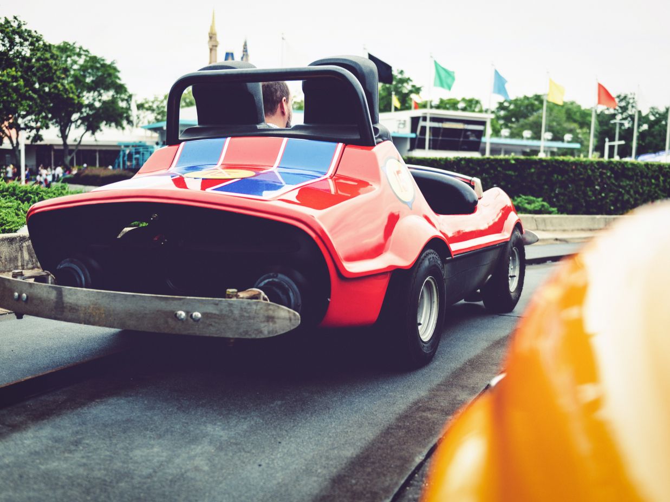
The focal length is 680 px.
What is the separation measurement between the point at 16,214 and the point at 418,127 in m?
51.9

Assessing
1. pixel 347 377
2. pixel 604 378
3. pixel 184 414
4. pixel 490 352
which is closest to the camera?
pixel 604 378

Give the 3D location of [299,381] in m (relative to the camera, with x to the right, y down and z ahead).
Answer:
(-0.20, 0.74, 3.88)

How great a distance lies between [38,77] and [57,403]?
26809mm

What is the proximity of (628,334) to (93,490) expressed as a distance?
2058 mm

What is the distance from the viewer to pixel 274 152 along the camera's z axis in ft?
13.9

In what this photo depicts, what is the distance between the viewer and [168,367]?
13.5ft

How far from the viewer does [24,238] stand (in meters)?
6.54

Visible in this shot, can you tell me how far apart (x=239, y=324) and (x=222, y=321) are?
73mm

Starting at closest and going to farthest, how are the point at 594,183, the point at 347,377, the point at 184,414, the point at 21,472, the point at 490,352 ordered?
1. the point at 21,472
2. the point at 184,414
3. the point at 347,377
4. the point at 490,352
5. the point at 594,183

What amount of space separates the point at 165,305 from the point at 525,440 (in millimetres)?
2176

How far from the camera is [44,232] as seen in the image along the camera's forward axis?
3.83 m

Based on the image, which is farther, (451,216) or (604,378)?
(451,216)

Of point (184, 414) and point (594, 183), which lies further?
point (594, 183)

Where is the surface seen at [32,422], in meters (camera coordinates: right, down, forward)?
(-1.39, 0.79, 3.14)

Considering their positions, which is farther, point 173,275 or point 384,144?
point 384,144

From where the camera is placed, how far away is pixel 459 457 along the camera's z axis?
1336 millimetres

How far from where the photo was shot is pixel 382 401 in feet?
11.8

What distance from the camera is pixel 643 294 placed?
112cm

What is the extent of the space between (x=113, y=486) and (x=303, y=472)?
2.34ft

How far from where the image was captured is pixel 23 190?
868 centimetres

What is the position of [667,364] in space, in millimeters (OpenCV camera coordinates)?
(495, 169, 1018)

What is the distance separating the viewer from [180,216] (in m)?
3.63
